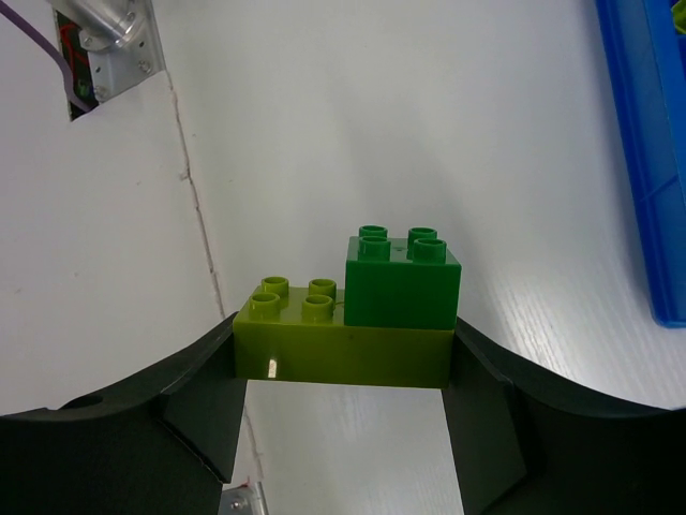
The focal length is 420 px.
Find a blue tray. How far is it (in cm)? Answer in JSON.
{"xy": [644, 45], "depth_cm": 25.3}
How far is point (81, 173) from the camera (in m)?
0.446
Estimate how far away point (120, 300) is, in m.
0.408
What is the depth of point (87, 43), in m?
0.457
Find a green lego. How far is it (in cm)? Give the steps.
Location: (401, 281)
Endpoints: (346, 275), (459, 280)
Span in pixels = sqrt((459 - 346)^2 + (280 - 275)^2) = 113 px
Real span: about 3.1 cm
Distance from the camera = focal length * real span / span in pixels = 420 * 3.1 / 113 = 11.5 cm
